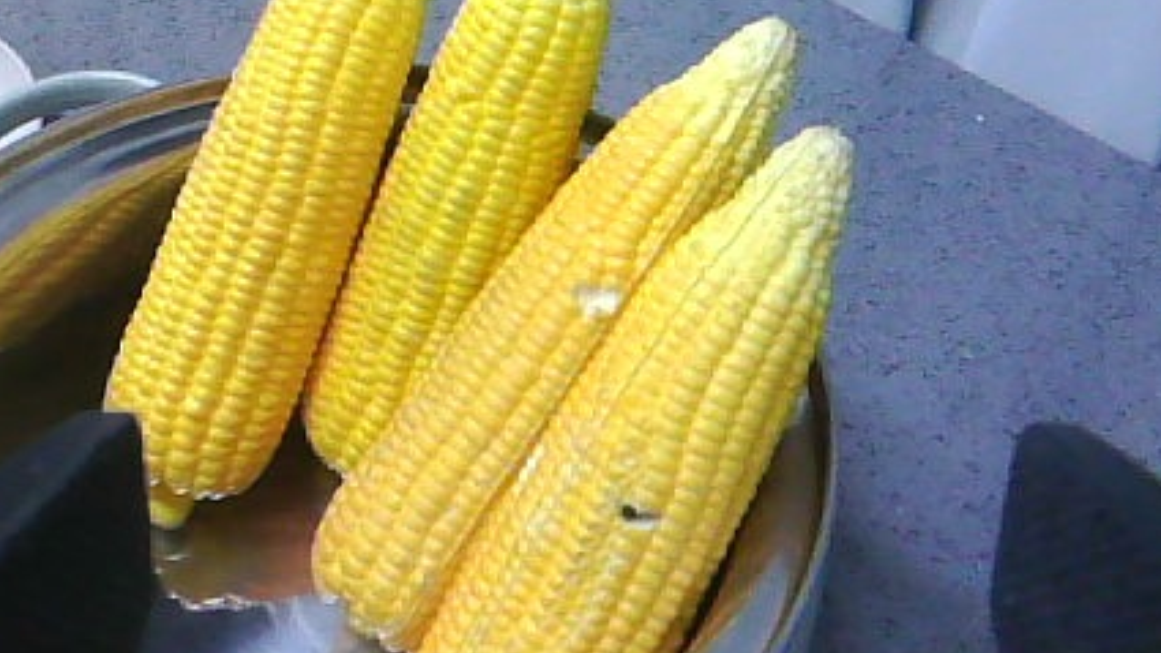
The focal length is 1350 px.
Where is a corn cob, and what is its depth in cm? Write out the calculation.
Pixel: (493, 129)
Edge pixels: (405, 132), (547, 196)
Apparent span = √((547 − 405)² + (196 − 132)²) = 156 px
Physical span ≈ 4.1 cm
Depth = focal length × physical span / apparent span = 1350 × 4.1 / 156 = 35.5 cm
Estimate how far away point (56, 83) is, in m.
0.40
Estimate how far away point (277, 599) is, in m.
0.36
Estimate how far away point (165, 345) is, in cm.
35.4
